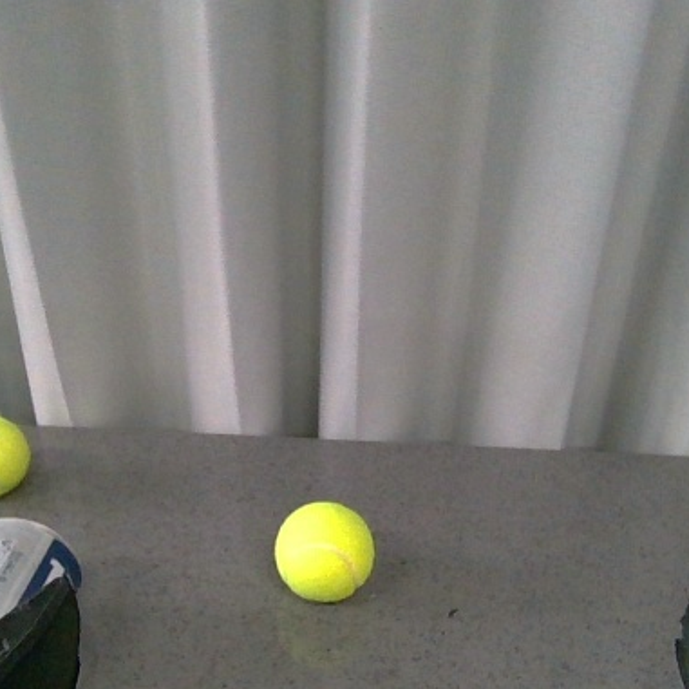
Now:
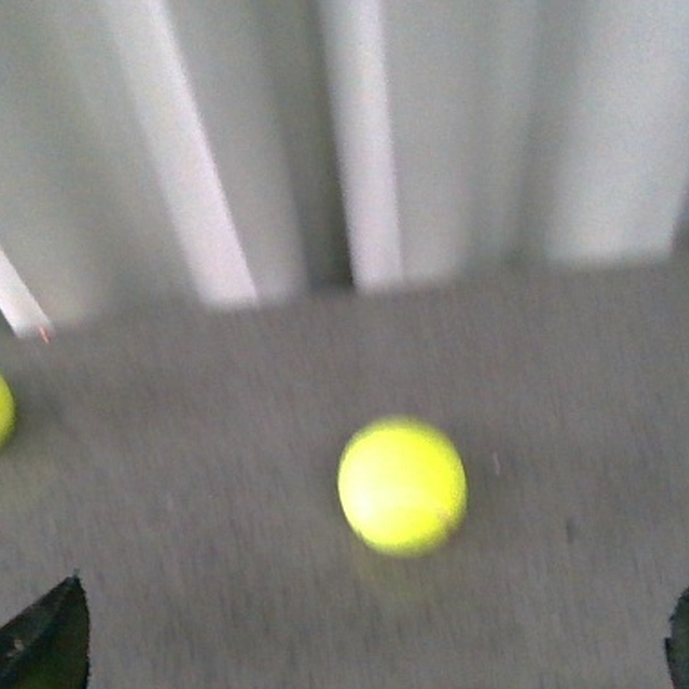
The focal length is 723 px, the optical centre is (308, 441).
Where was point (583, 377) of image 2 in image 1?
[482, 518]
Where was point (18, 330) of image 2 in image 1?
[42, 424]
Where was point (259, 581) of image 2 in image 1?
[197, 613]
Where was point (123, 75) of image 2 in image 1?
[180, 247]
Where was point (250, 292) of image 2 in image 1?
[235, 428]
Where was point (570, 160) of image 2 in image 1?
[491, 366]
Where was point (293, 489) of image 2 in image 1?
[240, 557]
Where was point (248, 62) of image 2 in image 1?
[269, 254]
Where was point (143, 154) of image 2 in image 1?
[179, 305]
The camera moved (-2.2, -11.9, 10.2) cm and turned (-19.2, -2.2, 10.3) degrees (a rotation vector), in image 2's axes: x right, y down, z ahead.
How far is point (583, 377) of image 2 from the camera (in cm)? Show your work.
Same point in image 1: (482, 518)
Lens distortion: small
Without the rotation = (482, 518) rotated by (19.2, 2.2, -10.3) degrees = (506, 236)
Disparity in y = 236 - 377 = -141 px
Pixels from centre = 236 - 441 = -205 px
Depth = (focal length × move down - pixels from centre × move ahead) / disparity = (723 × (-11.9) - (-205) × 10.2) / (-141) = (-8603.7 - (-2091)) / (-141) = -6512.7 / (-141) = 46.2 cm
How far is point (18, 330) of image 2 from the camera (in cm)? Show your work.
Same point in image 1: (42, 424)
Lens distortion: small
Without the rotation = (42, 424) rotated by (19.2, 2.2, -10.3) degrees = (38, 223)
Disparity in y = 223 - 330 = -107 px
Pixels from centre = 223 - 441 = -218 px
Depth = (focal length × move down - pixels from centre × move ahead) / disparity = (723 × (-11.9) - (-218) × 10.2) / (-107) = (-8603.7 - (-2223.6)) / (-107) = -6380.1 / (-107) = 59.6 cm
